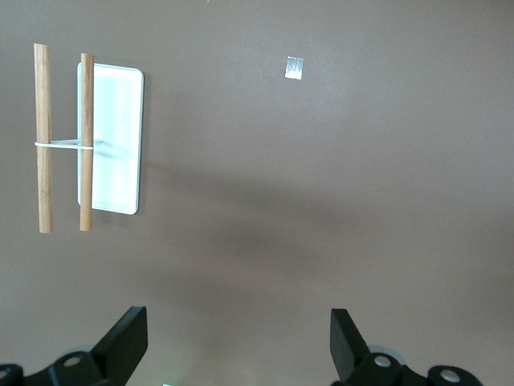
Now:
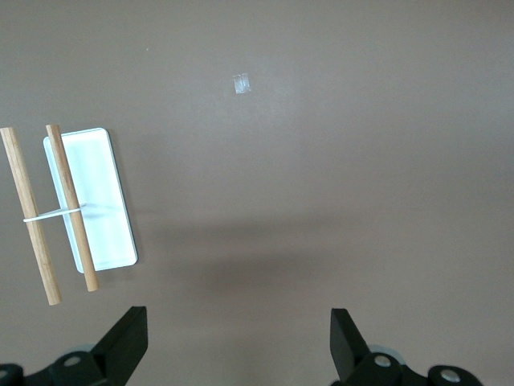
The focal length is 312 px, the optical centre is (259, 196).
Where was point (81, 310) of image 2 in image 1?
[71, 240]
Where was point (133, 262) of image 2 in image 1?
[132, 212]
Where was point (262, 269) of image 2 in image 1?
[253, 260]
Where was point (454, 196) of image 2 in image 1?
[472, 253]
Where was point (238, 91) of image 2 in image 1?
[287, 74]
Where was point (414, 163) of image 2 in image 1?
[444, 207]
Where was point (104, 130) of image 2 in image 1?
[140, 73]
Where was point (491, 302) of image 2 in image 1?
[468, 366]
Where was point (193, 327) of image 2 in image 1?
[171, 291]
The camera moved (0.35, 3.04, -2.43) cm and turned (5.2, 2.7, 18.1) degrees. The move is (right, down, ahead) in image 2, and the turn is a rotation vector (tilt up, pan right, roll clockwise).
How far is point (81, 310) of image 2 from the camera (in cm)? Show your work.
Match in image 1: (71, 240)
Lens distortion: small
With the camera's turn undone = (71, 240) rotated by (-5.2, -2.7, -18.1) degrees = (74, 333)
Parallax in y = 333 - 310 = 23 px
Pixels from centre = 333 - 196 = 137 px
Depth = (focal length * move down - pixels from centre * move ahead) / parallax = (312 * 3.04 - 137 * (-2.43)) / 23 = (948.48 - (-332.91)) / 23 = 1281.39 / 23 = 55.7 cm
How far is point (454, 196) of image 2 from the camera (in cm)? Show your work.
Match in image 1: (472, 253)
Lens distortion: small
With the camera's turn undone = (472, 253) rotated by (-5.2, -2.7, -18.1) degrees = (465, 214)
Parallax in y = 214 - 196 = 18 px
Pixels from centre = 214 - 196 = 18 px
Depth = (focal length * move down - pixels from centre * move ahead) / parallax = (312 * 3.04 - 18 * (-2.43)) / 18 = (948.48 - (-43.74)) / 18 = 992.22 / 18 = 55.1 cm
